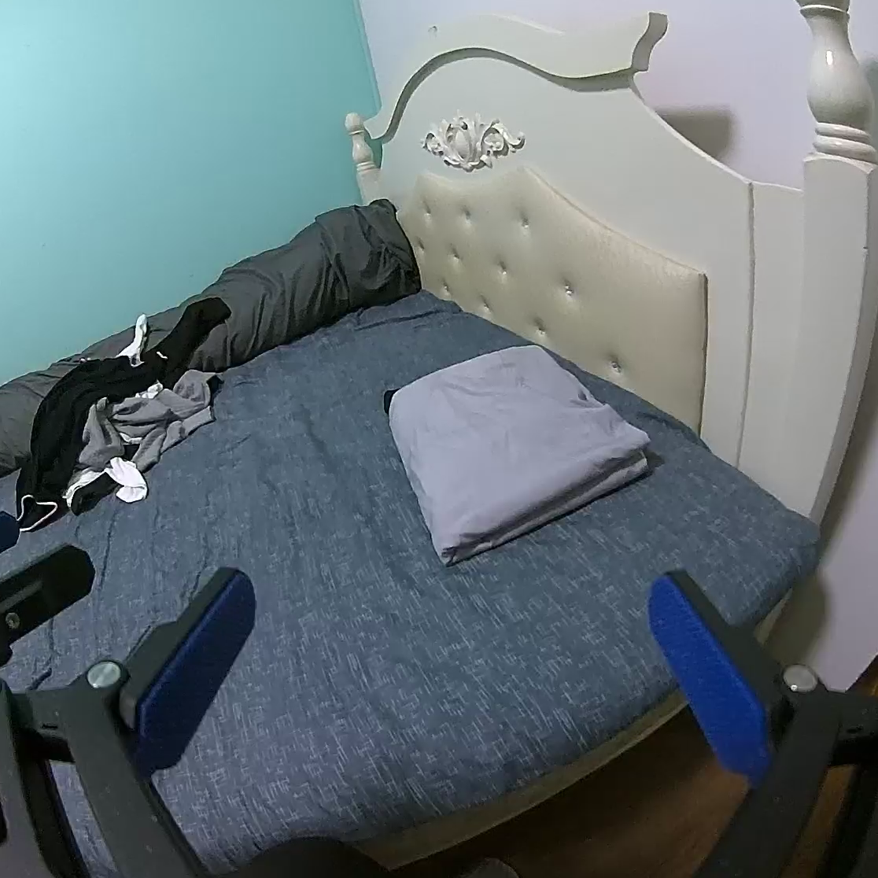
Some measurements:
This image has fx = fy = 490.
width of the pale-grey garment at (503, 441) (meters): 0.26
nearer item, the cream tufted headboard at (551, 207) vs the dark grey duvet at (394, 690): dark grey duvet
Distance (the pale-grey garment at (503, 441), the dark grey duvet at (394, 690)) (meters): 0.32
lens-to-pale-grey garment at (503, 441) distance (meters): 0.59
